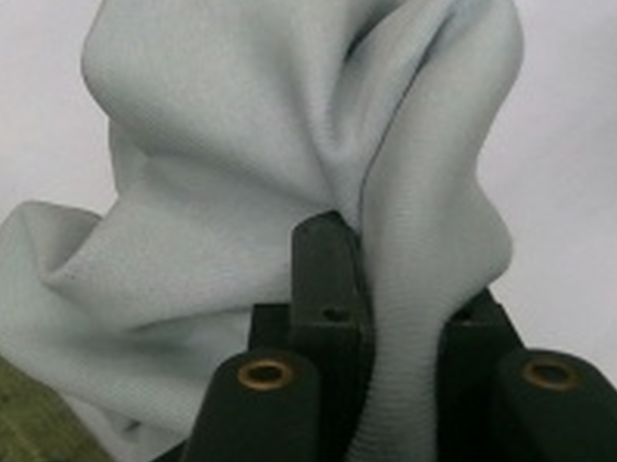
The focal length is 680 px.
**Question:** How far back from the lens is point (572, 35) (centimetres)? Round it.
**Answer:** About 44 centimetres.

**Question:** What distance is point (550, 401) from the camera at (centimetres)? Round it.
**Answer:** I'd estimate 7 centimetres.

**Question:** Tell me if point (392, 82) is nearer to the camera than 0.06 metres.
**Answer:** no

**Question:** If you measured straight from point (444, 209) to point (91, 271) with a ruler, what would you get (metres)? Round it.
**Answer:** About 0.07 metres, straight-line.

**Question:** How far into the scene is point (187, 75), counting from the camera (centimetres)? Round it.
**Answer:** I'd say 11 centimetres.

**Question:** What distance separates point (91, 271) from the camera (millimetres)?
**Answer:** 130 millimetres.

